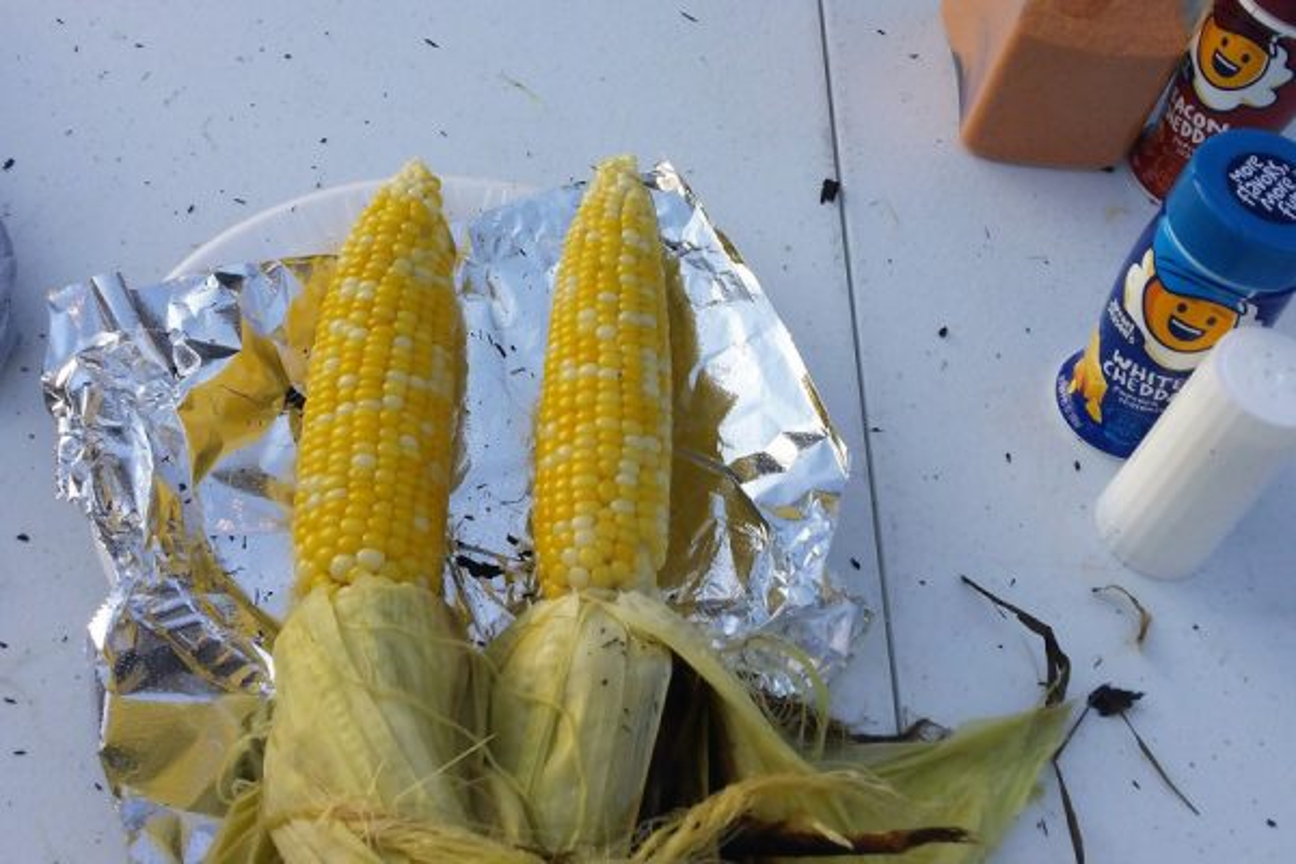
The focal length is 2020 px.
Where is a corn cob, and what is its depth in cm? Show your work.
Position in the image: (595, 534)
Edges: (569, 852), (621, 158)
Apparent size = √((621 − 569)² + (852 − 158)²) = 696 px
True size ≈ 24.3 cm
Distance = focal length × true size ÷ apparent size = 2020 × 24.3 ÷ 696 = 70.5 cm
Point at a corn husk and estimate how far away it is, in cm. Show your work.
Position in the image: (577, 722)
Edges: (573, 595), (582, 854)
Apparent size = √((582 − 573)² + (854 − 595)²) = 259 px
True size ≈ 8.5 cm
Distance = focal length × true size ÷ apparent size = 2020 × 8.5 ÷ 259 = 66.3 cm
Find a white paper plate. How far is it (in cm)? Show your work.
Position in the image: (331, 221)
Edges: (167, 277), (525, 186)
Apparent size = √((525 − 167)² + (277 − 186)²) = 369 px
True size ≈ 15.2 cm
Distance = focal length × true size ÷ apparent size = 2020 × 15.2 ÷ 369 = 83.2 cm
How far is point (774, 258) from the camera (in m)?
0.862
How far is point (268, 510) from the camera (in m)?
0.755
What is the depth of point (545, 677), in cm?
66.6
